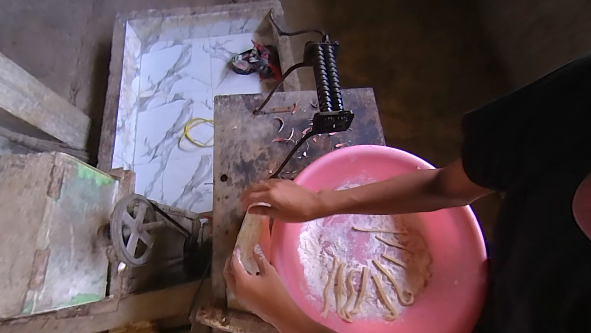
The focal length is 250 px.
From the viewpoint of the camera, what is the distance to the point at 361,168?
1.961ft

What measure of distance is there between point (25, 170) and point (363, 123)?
0.839 metres

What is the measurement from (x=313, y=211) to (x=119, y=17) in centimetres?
186.0

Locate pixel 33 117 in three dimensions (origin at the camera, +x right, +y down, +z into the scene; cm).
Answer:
(-129.5, -24.2, 123.1)

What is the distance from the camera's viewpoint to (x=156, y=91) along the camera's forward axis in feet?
5.773

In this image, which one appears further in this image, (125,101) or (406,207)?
(125,101)

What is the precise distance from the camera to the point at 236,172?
2.158ft

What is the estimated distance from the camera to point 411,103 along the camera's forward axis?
67.36 inches

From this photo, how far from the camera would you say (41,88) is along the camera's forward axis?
1275 millimetres

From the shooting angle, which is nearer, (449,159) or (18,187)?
(18,187)

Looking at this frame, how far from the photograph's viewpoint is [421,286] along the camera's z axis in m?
0.550

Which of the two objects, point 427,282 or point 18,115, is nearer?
point 427,282

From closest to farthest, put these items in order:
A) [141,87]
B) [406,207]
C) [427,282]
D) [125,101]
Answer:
1. [406,207]
2. [427,282]
3. [125,101]
4. [141,87]

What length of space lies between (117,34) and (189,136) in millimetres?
807

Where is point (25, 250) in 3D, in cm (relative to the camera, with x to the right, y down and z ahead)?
(-55.7, 17.3, 51.4)

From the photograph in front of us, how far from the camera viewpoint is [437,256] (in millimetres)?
555

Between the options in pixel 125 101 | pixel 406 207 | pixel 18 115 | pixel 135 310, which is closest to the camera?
pixel 406 207

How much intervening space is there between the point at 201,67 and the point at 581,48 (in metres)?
2.347

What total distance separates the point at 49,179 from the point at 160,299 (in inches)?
17.11

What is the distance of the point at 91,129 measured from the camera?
1566mm

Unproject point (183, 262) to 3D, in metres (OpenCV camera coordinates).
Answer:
(-0.477, 0.409, 1.061)

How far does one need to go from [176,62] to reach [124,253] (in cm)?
161.0

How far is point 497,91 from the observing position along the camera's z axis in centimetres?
168.5
